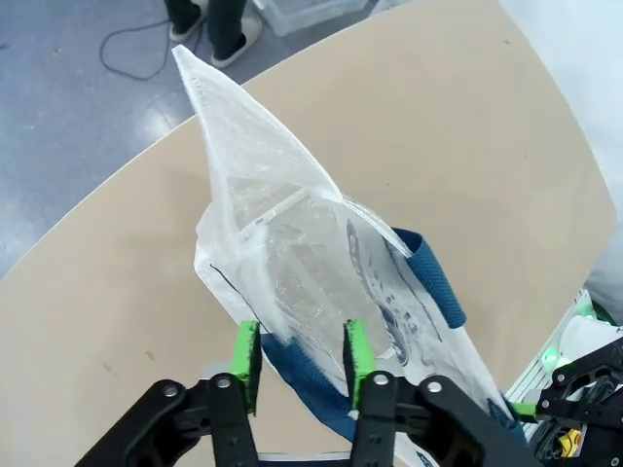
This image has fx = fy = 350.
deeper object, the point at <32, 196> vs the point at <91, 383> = the point at <32, 196>
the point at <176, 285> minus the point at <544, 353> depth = -297 millimeters
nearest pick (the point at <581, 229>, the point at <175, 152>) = the point at <175, 152>
